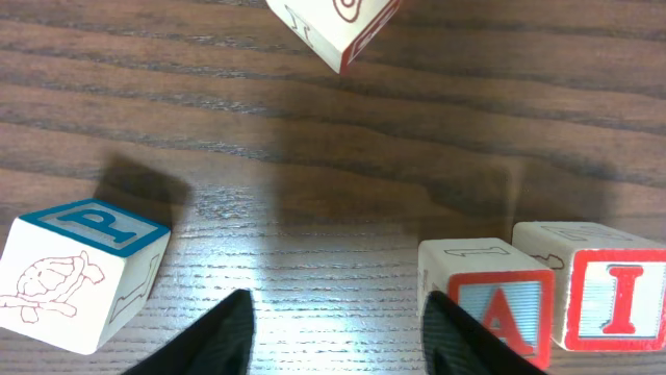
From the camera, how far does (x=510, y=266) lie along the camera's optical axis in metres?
0.090

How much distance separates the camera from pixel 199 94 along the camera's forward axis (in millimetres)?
110

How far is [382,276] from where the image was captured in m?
0.120

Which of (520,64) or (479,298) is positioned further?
(520,64)

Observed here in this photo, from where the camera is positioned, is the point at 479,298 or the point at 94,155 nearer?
the point at 479,298

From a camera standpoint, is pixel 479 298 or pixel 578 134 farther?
pixel 578 134

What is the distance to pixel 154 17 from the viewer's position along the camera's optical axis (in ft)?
0.348

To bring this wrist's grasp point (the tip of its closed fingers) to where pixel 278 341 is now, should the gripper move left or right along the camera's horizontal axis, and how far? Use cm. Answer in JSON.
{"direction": "left", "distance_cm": 2.0}

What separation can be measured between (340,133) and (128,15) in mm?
77

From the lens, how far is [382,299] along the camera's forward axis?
121 millimetres

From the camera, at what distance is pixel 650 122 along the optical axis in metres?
0.114

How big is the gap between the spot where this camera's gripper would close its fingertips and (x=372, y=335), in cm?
3.7

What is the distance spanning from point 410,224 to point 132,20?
0.112 meters

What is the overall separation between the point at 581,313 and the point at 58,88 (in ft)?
0.561

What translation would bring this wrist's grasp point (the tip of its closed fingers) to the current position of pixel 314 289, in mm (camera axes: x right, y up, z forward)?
(-7, -2, 24)

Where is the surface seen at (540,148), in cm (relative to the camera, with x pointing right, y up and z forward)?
(7.0, 1.3, 11.5)

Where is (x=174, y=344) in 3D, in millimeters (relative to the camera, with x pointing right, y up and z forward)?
(-30, -29, 63)

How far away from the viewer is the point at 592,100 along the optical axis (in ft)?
0.369

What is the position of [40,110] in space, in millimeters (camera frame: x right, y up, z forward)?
(-97, 25, 109)

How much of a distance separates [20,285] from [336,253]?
0.287ft

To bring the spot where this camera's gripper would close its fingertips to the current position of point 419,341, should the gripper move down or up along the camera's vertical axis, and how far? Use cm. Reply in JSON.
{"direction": "down", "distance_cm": 2.3}

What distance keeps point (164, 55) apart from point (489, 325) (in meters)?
0.125

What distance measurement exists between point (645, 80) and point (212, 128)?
0.145m

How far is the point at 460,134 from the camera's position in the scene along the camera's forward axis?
0.113 m

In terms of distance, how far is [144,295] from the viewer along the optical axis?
11.2 centimetres
